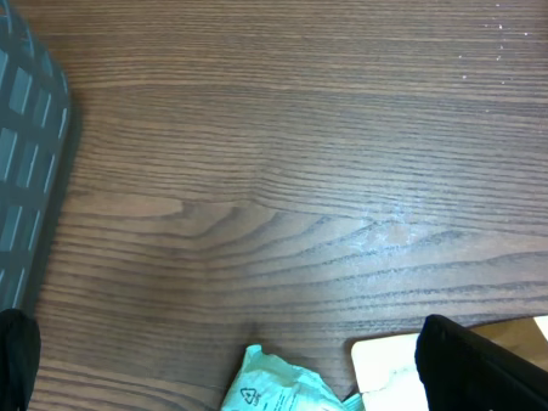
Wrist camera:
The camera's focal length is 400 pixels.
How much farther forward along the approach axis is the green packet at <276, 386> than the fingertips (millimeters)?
88
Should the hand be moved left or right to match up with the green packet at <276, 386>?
right
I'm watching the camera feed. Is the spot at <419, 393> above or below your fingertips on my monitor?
below
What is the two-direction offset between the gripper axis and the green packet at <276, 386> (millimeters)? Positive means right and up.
[31, -133]
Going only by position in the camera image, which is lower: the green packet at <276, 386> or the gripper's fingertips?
the green packet at <276, 386>
